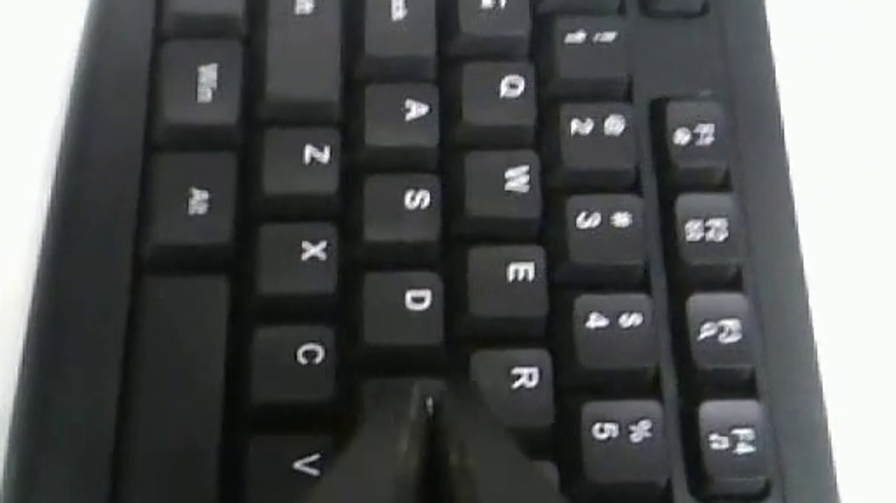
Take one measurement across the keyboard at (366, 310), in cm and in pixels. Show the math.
Actual size: about 14.4 cm
Endpoints: (31, 311), (807, 309)
Apparent size = sqrt((807 - 31)^2 + (311 - 309)^2) = 776 px
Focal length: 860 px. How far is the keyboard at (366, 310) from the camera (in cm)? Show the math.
Depth = focal length * actual size / apparent size = 860 * 14.4 / 776 = 16.0 cm
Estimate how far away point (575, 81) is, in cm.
17.1
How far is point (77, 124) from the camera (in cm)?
17.0
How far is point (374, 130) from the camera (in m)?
0.17
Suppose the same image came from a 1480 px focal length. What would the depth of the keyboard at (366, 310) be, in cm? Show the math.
Depth = focal length * actual size / apparent size = 1480 * 14.4 / 776 = 27.5 cm
